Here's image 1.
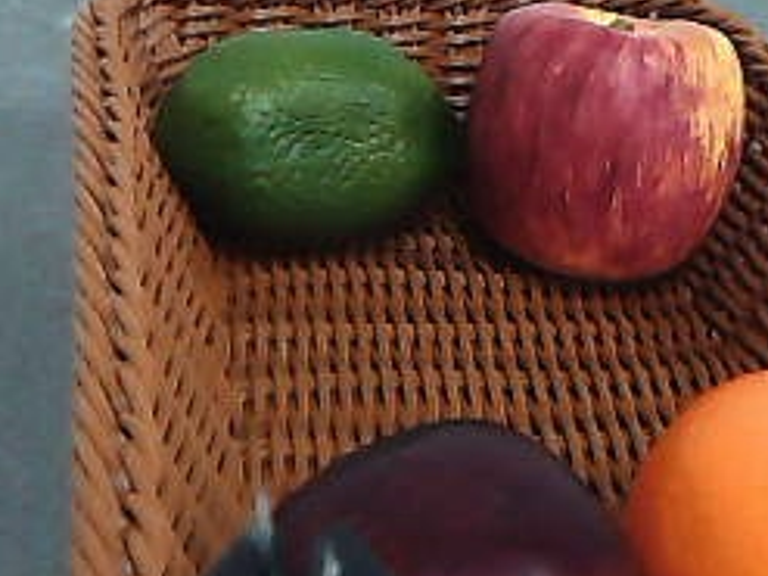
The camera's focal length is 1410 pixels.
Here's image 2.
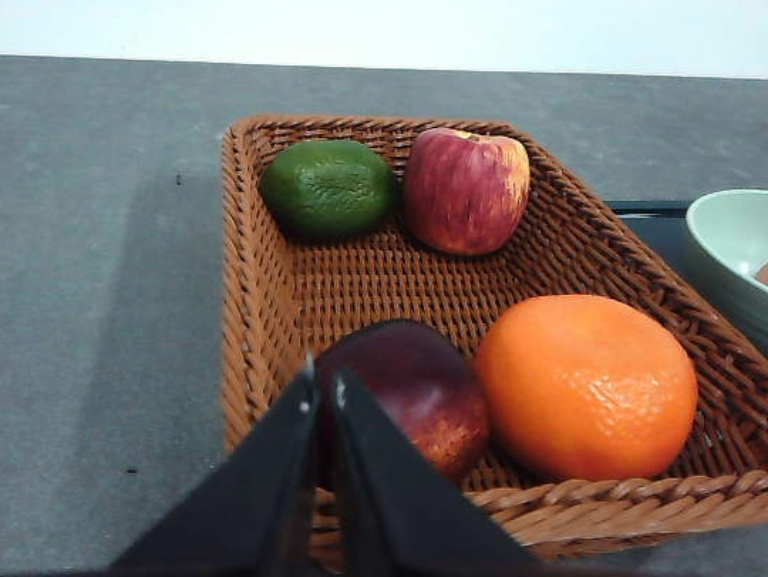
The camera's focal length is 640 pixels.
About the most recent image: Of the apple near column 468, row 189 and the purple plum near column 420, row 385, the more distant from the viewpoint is the apple.
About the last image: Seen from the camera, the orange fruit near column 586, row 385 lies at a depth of 8.6 inches.
